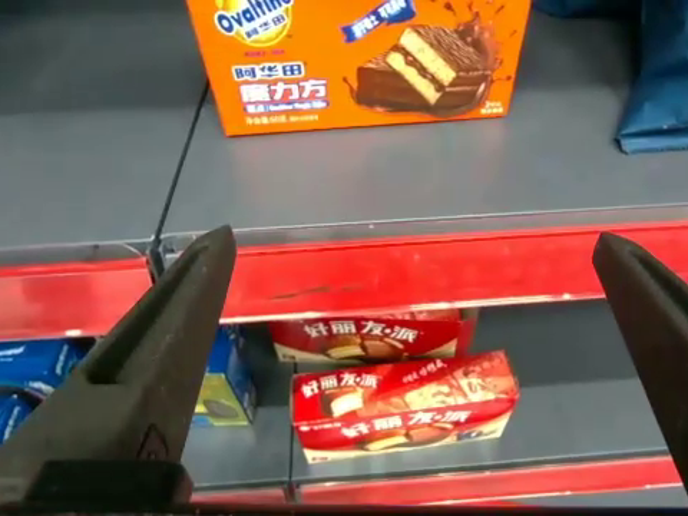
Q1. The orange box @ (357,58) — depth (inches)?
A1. about 10.3 inches

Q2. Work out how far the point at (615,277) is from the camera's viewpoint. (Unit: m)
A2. about 0.109 meters

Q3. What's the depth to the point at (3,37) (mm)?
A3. about 412 millimeters

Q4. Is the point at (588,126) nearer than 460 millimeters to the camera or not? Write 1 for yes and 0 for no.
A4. 1

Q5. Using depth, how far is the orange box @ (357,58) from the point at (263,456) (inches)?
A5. about 20.1 inches

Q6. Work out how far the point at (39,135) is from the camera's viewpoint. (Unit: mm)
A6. about 316 millimeters

